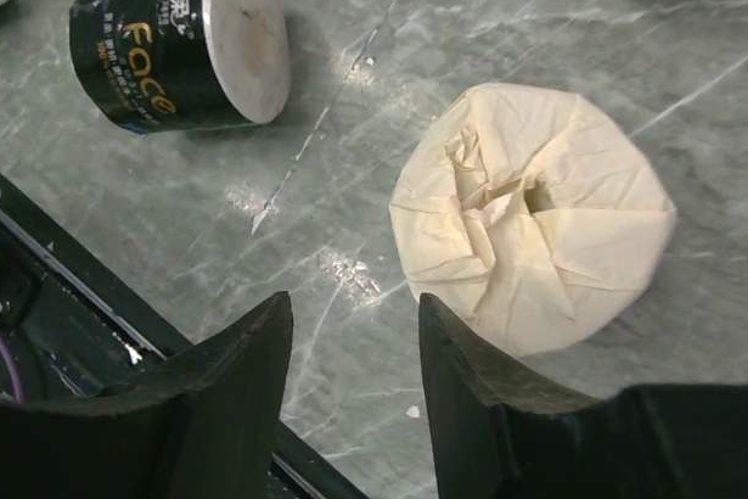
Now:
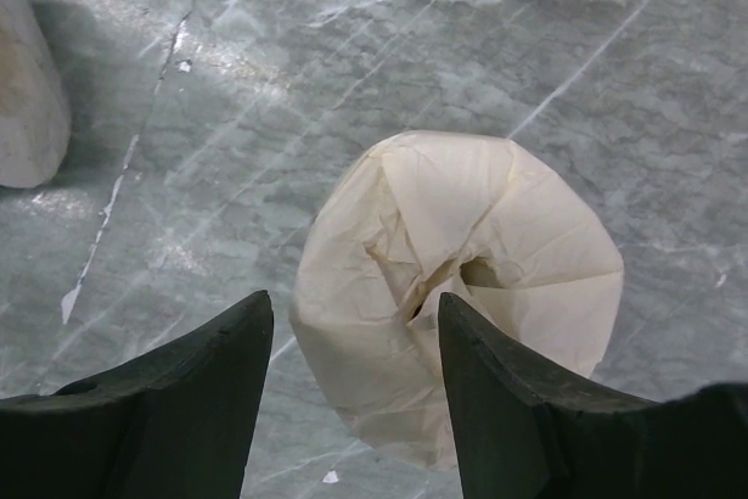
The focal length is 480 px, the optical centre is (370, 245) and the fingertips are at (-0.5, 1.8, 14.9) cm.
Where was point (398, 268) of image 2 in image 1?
[469, 174]
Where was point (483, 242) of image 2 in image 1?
[542, 167]
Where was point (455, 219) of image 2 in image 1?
[520, 145]
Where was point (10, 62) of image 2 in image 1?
[264, 47]
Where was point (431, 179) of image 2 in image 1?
[506, 113]
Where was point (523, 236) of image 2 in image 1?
[577, 167]
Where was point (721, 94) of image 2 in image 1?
out of view
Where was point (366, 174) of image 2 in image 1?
[461, 107]
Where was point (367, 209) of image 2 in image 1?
[455, 130]
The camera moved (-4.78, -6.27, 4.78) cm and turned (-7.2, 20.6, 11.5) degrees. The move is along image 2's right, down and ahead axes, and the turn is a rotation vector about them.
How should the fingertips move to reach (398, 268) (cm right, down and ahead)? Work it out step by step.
Same point in image 1: (469, 174)
Lens distortion: small
With the camera's turn undone = (469, 174) rotated by (7.2, -20.6, -11.5) degrees = (273, 110)
Disparity in y = 110 - 268 = -158 px
Pixels from centre = 110 - 245 = -135 px
Depth = (focal length × move down - pixels from centre × move ahead) / disparity = (480 × (-6.27) - (-135) × 4.78) / (-158) = (-3009.6 - (-645.3)) / (-158) = -2364.3 / (-158) = 15.0 cm
Right of the camera = (x - centre x) × depth / focal length = (398 - 370) × 15.0 / 480 = 0.9 cm
Down from the camera = (y - centre y) × depth / focal length = (268 - 245) × 15.0 / 480 = 0.7 cm
From the fingertips = (right, down, depth) - fingertips = (0.9, 0.7, 15.0) - (-0.5, 1.8, 14.9) = (1.4, -1.1, 0.1) cm
Would the fingertips close on that exact spot? maybe
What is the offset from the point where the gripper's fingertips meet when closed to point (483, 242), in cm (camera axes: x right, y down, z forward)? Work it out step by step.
Same point in image 1: (542, 167)
Lens distortion: small
With the camera's turn undone = (542, 167) rotated by (7.2, -20.6, -11.5) degrees = (342, 94)
Disparity in y = 94 - 242 = -148 px
Pixels from centre = 94 - 245 = -151 px
Depth = (focal length × move down - pixels from centre × move ahead) / disparity = (480 × (-6.27) - (-151) × 4.78) / (-148) = (-3009.6 - (-721.78)) / (-148) = -2287.82 / (-148) = 15.5 cm
Right of the camera = (x - centre x) × depth / focal length = (483 - 370) × 15.5 / 480 = 3.6 cm
Down from the camera = (y - centre y) × depth / focal length = (242 - 245) × 15.5 / 480 = -0.1 cm
From the fingertips = (right, down, depth) - fingertips = (3.6, -0.1, 15.5) - (-0.5, 1.8, 14.9) = (4.1, -1.9, 0.6) cm
Would the fingertips close on that exact spot? no
